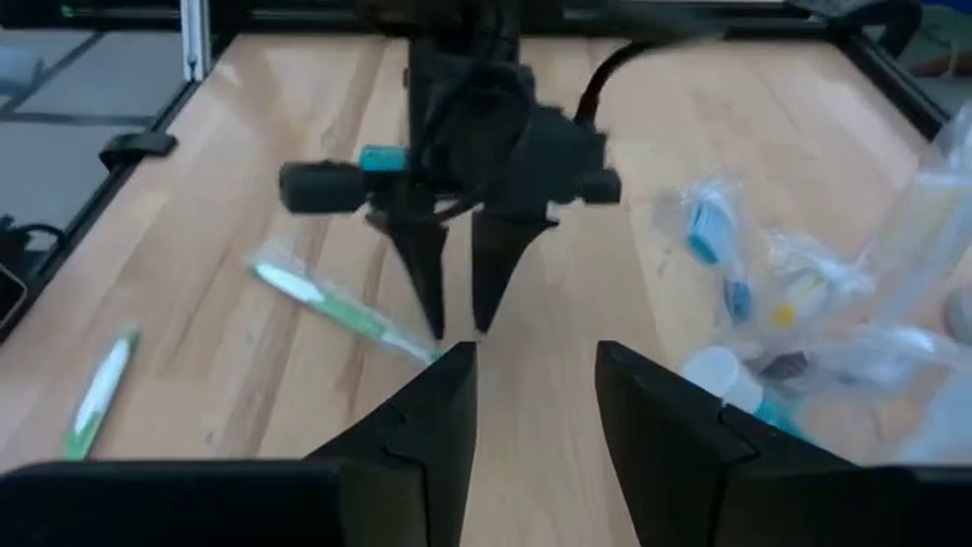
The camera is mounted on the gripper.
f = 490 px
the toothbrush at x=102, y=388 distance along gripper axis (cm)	14.6
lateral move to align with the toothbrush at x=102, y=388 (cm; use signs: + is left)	23.6
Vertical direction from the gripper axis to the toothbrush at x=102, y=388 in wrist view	down
